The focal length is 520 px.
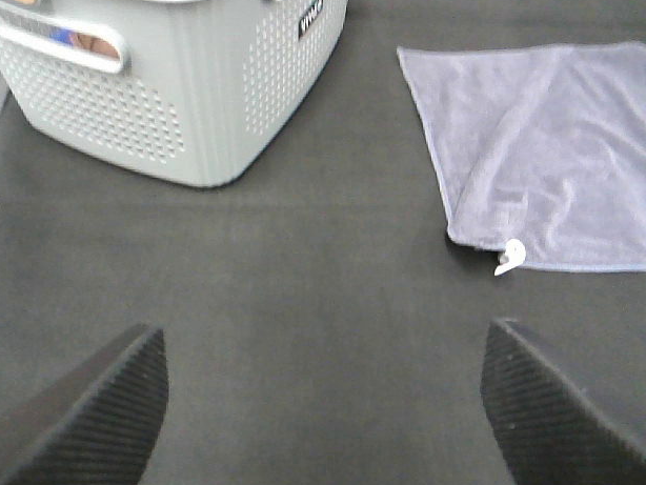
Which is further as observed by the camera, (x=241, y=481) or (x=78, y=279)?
(x=78, y=279)

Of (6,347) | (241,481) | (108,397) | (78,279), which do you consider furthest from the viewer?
(78,279)

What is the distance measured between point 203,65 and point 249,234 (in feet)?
0.489

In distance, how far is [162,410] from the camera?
119 mm

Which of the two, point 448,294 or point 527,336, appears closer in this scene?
point 527,336

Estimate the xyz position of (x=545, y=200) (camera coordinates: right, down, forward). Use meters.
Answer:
(0.211, -0.040, 0.493)

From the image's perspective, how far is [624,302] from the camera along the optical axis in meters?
0.435

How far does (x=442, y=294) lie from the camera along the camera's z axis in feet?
1.403

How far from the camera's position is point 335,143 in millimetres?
526

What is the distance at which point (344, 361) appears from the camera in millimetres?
388

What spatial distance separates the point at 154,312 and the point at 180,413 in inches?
3.24

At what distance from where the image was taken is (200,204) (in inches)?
18.40

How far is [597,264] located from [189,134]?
1.189 ft

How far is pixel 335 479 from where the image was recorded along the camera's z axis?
0.340 meters

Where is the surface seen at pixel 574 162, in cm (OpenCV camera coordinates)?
(25.6, -8.1, 52.8)

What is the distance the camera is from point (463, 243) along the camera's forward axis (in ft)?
1.444

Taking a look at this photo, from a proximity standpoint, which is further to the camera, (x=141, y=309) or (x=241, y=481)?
(x=141, y=309)

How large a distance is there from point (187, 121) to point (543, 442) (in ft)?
1.185

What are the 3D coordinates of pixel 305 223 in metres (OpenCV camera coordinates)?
(-0.016, -0.017, 0.462)

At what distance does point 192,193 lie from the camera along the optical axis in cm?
47.5

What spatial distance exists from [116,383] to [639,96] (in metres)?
0.671

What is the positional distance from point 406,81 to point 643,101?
0.886ft

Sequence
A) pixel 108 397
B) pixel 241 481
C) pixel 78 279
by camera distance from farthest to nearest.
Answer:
pixel 78 279 > pixel 241 481 > pixel 108 397
